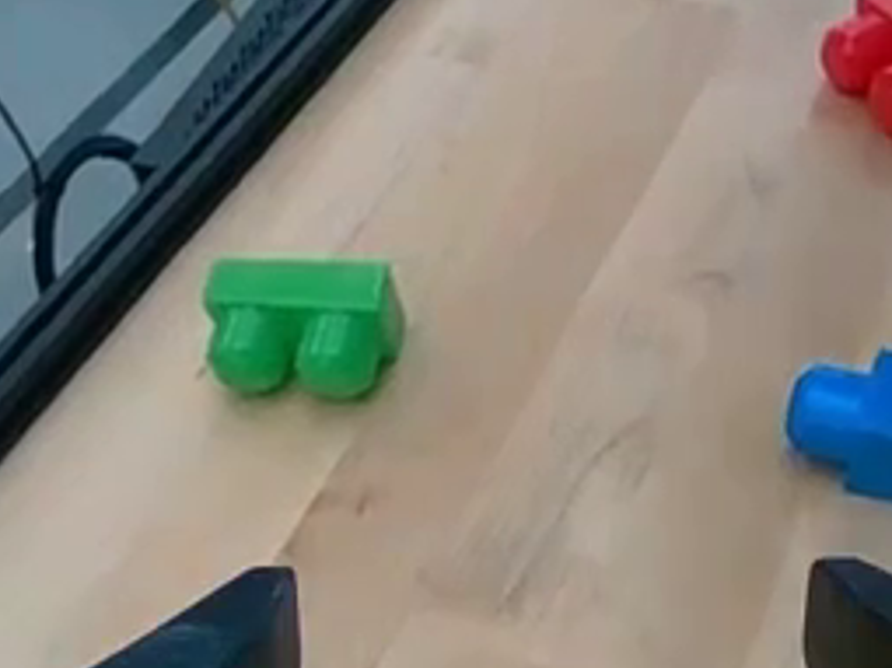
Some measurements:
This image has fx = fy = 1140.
If you had to point to where the green block at (309, 320) is, would you point right or left of centre?
left
Where, left or right, would the green block at (309, 320) be in a left-right mirrored copy of the picture?
right
